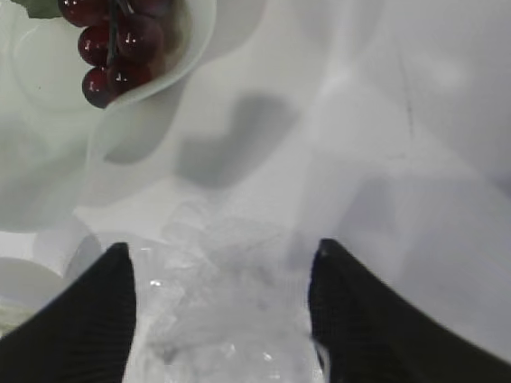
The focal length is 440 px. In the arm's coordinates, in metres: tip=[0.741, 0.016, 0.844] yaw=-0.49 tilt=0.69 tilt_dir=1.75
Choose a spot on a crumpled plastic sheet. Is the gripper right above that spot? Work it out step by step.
Crumpled plastic sheet: pixel (222, 323)
Where the gripper would land: (279, 238)
Gap right in the image ≈ -0.023 m
Gap up in the image ≈ -0.033 m
Image right, in the arm's axes = (cos(yaw), sin(yaw)) = (cos(-0.49), sin(-0.49)) = (0.882, -0.471)
Image up, in the arm's axes = (-sin(yaw), cos(yaw)) = (0.471, 0.882)
Move = gap right × image right + gap up × image up = -0.023 × (0.882, -0.471) + (-0.033) × (0.471, 0.882) = (-0.036, -0.018) m
Target = tip + move = (0.741, 0.016) + (-0.036, -0.018) = (0.705, -0.002) m
Distance to move = √((-0.036)² + (-0.018)²) = 0.040 m
Lined up (within 0.02 m)? 0.040 ≥ 0.02, so no
